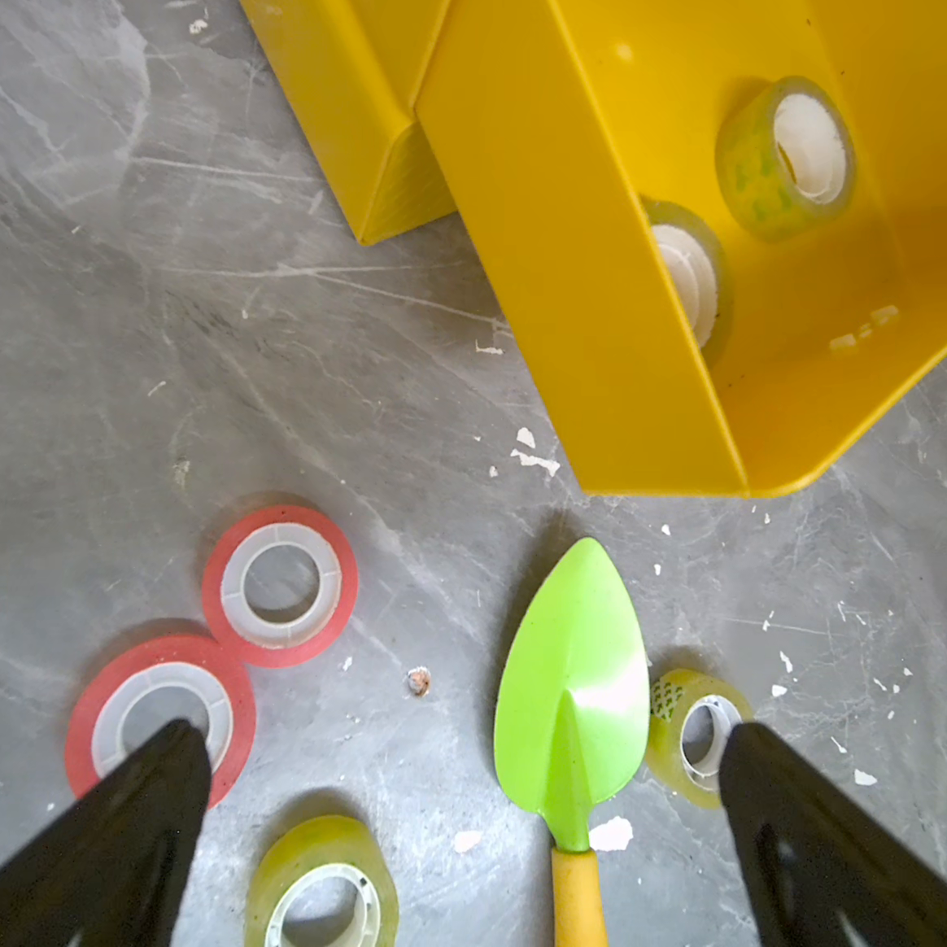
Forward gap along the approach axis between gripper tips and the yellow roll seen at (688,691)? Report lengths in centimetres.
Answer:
~9.9 centimetres.
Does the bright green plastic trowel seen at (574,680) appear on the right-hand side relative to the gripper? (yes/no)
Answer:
Yes.
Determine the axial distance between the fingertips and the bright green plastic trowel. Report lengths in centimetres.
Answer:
~9.9 centimetres.
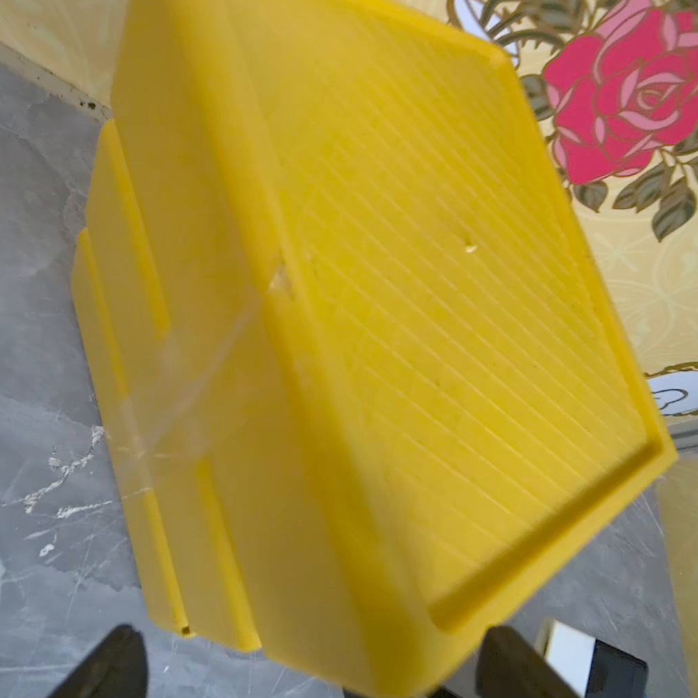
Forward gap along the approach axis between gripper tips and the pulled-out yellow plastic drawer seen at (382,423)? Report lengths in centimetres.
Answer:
~4.8 centimetres.
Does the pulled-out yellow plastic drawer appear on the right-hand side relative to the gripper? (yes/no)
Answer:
Yes.
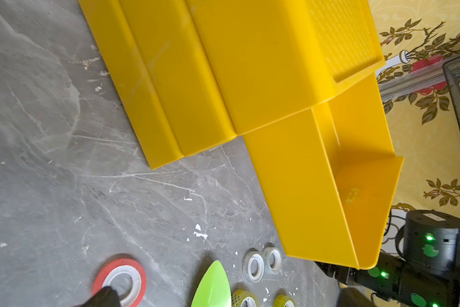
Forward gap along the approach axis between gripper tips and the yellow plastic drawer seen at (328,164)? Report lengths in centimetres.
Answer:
~6.5 centimetres.
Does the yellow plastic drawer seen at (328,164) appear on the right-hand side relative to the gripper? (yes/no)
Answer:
Yes.
